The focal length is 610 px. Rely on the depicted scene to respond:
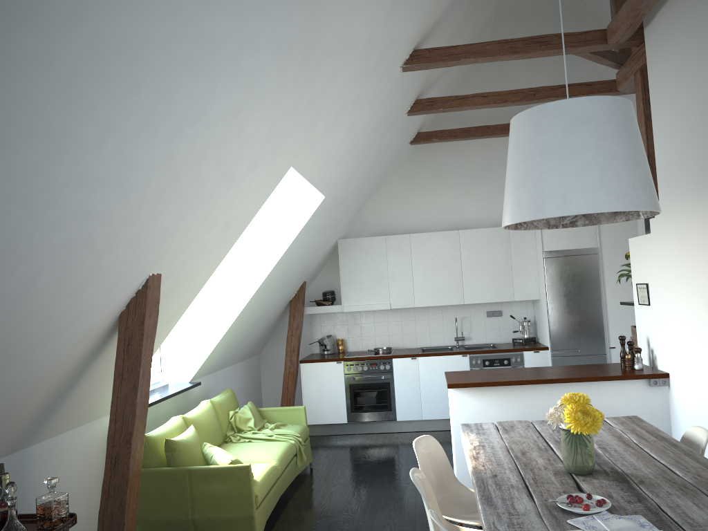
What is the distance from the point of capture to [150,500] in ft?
13.4

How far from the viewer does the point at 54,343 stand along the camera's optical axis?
2883mm

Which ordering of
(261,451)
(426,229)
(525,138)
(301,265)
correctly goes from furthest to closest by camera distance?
1. (426,229)
2. (301,265)
3. (261,451)
4. (525,138)

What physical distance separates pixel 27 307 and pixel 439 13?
389 centimetres

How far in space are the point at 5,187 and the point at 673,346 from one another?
14.5 feet

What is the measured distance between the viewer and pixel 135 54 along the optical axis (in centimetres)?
205

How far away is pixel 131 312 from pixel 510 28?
19.9 ft

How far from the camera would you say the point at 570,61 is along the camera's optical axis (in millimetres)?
7858

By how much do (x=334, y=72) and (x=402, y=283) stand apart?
4089mm

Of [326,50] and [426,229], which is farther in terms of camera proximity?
[426,229]

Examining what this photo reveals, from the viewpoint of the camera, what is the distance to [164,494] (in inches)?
160

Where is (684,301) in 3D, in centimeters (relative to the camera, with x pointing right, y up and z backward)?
(232, -26, -431)

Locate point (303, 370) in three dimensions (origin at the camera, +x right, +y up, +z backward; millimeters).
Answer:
(-610, -1258, -7364)

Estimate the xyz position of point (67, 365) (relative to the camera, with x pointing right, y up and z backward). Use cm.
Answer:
(-148, -52, -317)

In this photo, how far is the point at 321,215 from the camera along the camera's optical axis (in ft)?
19.8

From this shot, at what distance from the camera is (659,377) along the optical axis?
4.68 metres

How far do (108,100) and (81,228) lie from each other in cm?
61

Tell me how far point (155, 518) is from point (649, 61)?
482 centimetres

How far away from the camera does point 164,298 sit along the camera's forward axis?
3.75 meters

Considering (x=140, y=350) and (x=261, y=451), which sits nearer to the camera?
(x=140, y=350)

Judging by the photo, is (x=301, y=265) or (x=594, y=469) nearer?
(x=594, y=469)

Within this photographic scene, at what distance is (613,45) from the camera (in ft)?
15.8

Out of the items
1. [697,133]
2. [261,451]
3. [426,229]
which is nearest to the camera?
[697,133]
